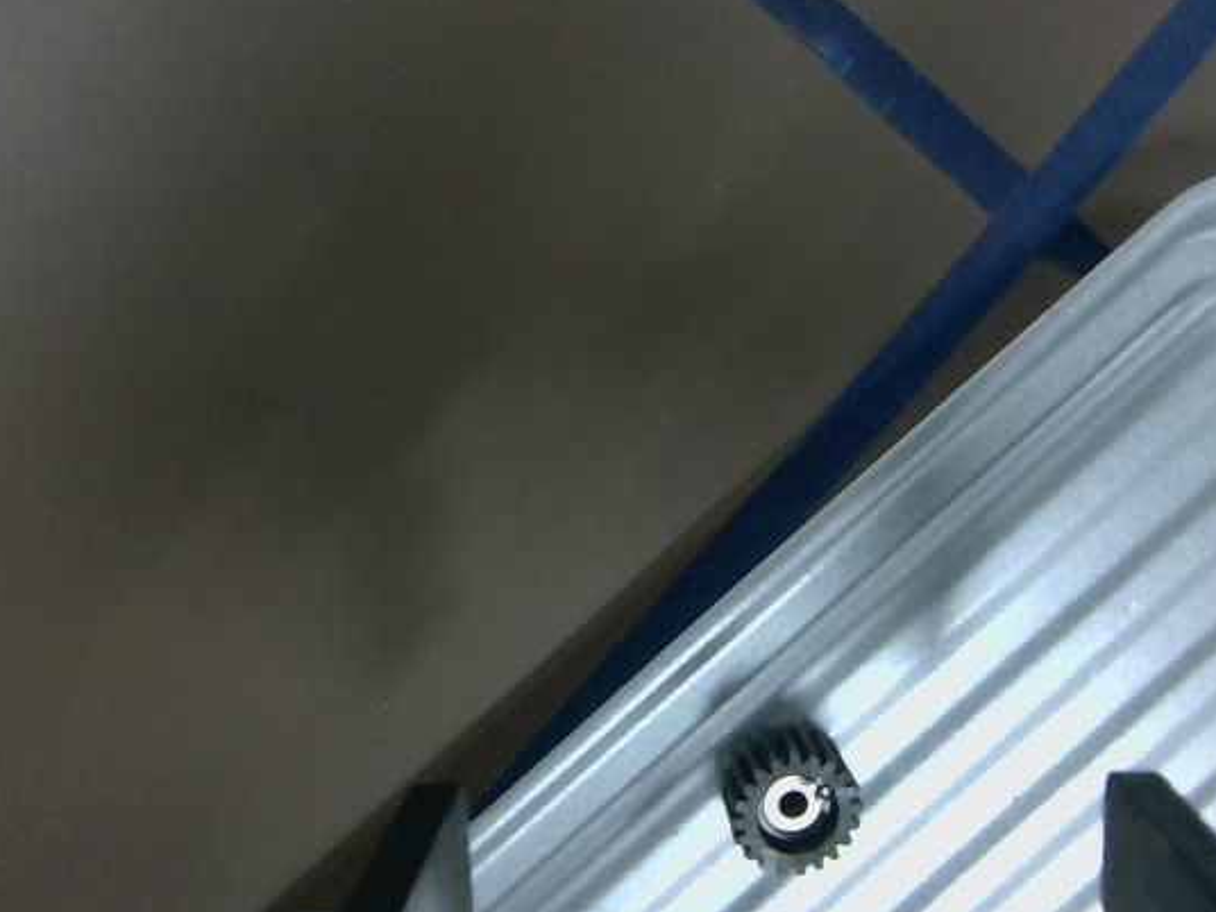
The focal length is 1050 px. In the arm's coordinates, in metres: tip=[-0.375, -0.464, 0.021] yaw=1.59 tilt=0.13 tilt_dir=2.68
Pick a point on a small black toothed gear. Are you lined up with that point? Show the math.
Small black toothed gear: at (790, 792)
Where the gripper would land: (770, 782)
Gap right in the picture ≈ 0.004 m
Gap up in the picture ≈ -0.003 m
Picture right, in the arm's axes = (cos(yaw), sin(yaw)) = (cos(1.59), sin(1.59)) = (-0.019, 1.000)
Picture up, in the arm's axes = (-sin(yaw), cos(yaw)) = (-1.000, -0.019)
Move = gap right × picture right + gap up × picture up = 0.004 × (-0.019, 1.000) + (-0.003) × (-1.000, -0.019) = (0.003, 0.004) m
New position = tip + move = (-0.375, -0.464) + (0.003, 0.004) = (-0.372, -0.460) m
Distance to move = √(0.003² + 0.004²) = 0.005 m
Lined up (within 0.02 m)? 0.005 < 0.02, so yes
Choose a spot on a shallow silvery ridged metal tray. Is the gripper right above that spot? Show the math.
Shallow silvery ridged metal tray: at (1137, 554)
Where the gripper would land: (770, 782)
Gap right in the picture ≈ 0.067 m
Gap up in the picture ≈ 0.035 m
Picture right, in the arm's axes = (cos(yaw), sin(yaw)) = (cos(1.59), sin(1.59)) = (-0.019, 1.000)
Picture up, in the arm's axes = (-sin(yaw), cos(yaw)) = (-1.000, -0.019)
Move = gap right × picture right + gap up × picture up = 0.067 × (-0.019, 1.000) + 0.035 × (-1.000, -0.019) = (-0.036, 0.066) m
New position = tip + move = (-0.375, -0.464) + (-0.036, 0.066) = (-0.411, -0.398) m
Distance to move = √((-0.036)² + 0.066²) = 0.075 m
Lined up (within 0.02 m)? 0.075 ≥ 0.02, so no
